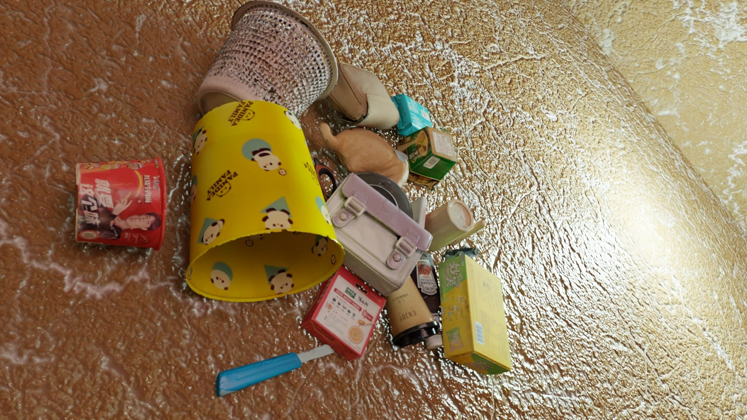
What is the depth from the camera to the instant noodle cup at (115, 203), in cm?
75.2
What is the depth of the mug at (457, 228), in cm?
118.5
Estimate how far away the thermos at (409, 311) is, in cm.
101.5
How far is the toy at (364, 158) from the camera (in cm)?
113.8
